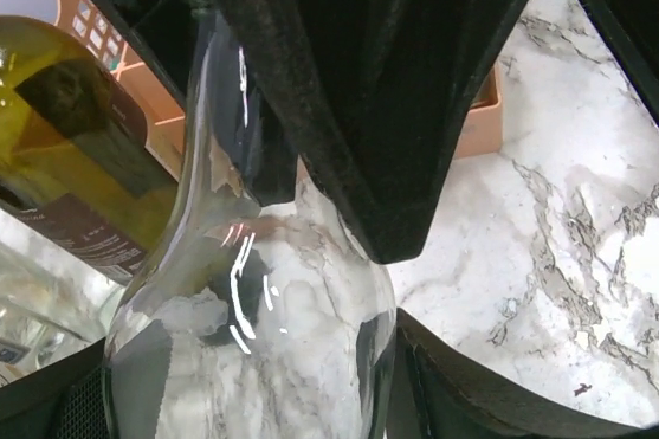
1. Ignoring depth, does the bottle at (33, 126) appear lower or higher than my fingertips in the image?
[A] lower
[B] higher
B
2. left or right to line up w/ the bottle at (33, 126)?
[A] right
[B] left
B
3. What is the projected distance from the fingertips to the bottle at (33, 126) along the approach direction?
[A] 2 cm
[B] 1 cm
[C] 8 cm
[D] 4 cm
C
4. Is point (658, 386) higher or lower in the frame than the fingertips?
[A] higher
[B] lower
B
